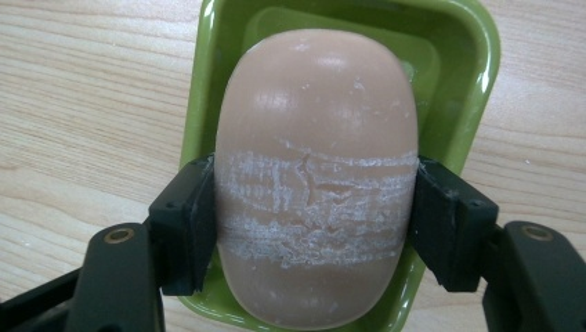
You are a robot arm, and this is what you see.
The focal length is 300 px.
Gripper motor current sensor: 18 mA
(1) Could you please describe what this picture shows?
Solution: A black two-fingered gripper is positioned around a pinkish-beige, rounded bar that looks like soap, with whitish, cracked marks across it, over a green dish on a light wood-grain surface.
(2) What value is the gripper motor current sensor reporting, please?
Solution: 18 mA
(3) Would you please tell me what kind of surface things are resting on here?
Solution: They are on a light-coloured surface with a wood-grain look.
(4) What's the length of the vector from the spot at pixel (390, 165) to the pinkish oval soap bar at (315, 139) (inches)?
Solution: 0.8 in
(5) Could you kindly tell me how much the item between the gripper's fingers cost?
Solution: I'm sorry, but its price can't be told from the photo.
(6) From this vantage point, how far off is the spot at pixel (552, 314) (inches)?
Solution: 1.8 in
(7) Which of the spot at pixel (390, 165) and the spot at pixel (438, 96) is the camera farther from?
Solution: The spot at pixel (438, 96)
